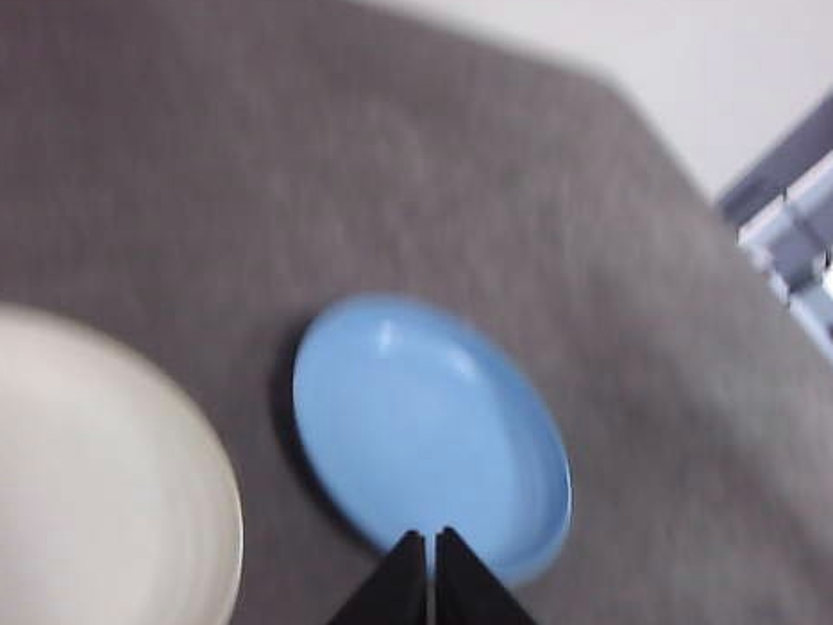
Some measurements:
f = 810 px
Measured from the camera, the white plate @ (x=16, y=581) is 330 millimetres away.
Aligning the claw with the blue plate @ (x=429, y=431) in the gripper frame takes 2 millimetres left and 147 millimetres down.
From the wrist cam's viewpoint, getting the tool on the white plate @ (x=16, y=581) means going down.
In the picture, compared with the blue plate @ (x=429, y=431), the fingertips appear lower.
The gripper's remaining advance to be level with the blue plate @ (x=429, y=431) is 351 millimetres.
